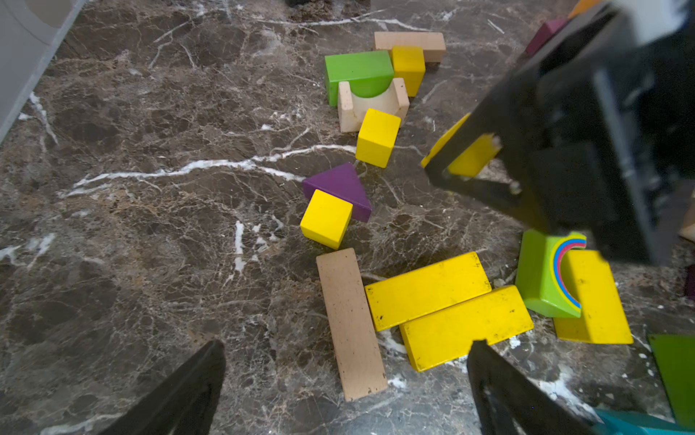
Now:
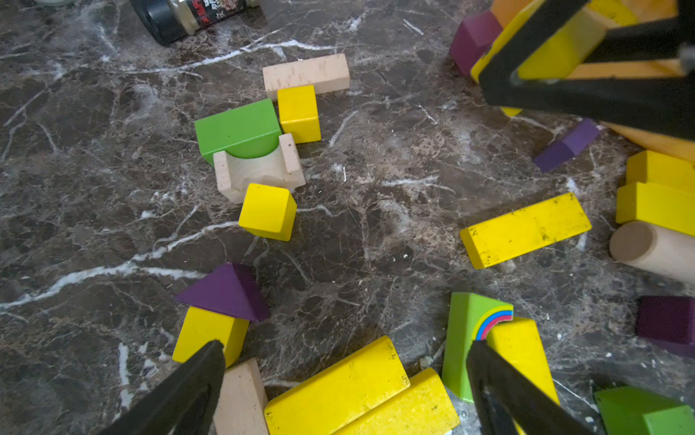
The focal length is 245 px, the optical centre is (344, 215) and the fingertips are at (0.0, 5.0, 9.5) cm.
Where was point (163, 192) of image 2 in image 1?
[281, 113]
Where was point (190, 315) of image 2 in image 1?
[316, 195]
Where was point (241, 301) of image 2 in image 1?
[359, 192]
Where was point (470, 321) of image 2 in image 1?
[549, 243]
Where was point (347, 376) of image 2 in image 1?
[438, 273]
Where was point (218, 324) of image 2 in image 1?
[339, 207]
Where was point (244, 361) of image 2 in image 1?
[348, 247]
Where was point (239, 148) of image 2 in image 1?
[356, 85]
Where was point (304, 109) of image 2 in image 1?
[414, 63]
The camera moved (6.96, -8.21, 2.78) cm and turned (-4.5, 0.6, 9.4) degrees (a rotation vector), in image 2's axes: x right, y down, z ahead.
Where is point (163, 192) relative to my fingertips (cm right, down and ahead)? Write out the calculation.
Match in image 1: (281, 113)
Lens distortion: small
With the camera's turn undone = (281, 113) rotated by (4.5, -0.6, -9.4) degrees = (258, 102)
Parallax in x = 258 - 163 = 95 px
Pixels from centre = 258 - 344 = -86 px
Depth = (focal length * move right - pixels from centre * move ahead) / parallax = (245 * 6.96 - (-86) * 2.78) / 95 = (1705.2 - (-239.08)) / 95 = 1944.28 / 95 = 20.5 cm
Right of the camera = (x - centre x) * depth / focal length = (163 - 344) * 20.5 / 245 = -15.1 cm
Down from the camera = (y - centre y) * depth / focal length = (192 - 215) * 20.5 / 245 = -1.9 cm
Offset = (right, down, depth) - fingertips = (-15.1, -1.9, 20.5) - (0.0, 5.0, 9.5) = (-15.1, -6.9, 11.0) cm
If I closed now, would that point be between the fingertips? no
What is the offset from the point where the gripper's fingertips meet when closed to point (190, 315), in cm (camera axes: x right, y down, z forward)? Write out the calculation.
Match in image 1: (316, 195)
Lens distortion: small
With the camera's turn undone = (316, 195) rotated by (4.5, -0.6, -9.4) degrees = (309, 181)
Parallax in y = 181 - 315 = -134 px
Pixels from centre = 181 - 215 = -34 px
Depth = (focal length * move down - pixels from centre * move ahead) / parallax = (245 * (-8.21) - (-34) * 2.78) / (-134) = (-2011.45 - (-94.52)) / (-134) = -1916.93 / (-134) = 14.3 cm
Right of the camera ≈ -9.0 cm
Down from the camera ≈ 5.5 cm
Offset = (right, down, depth) - fingertips = (-9.0, 5.5, 14.3) - (0.0, 5.0, 9.5) = (-9.0, 0.5, 4.8) cm
If I closed now, would that point be between the fingertips? no
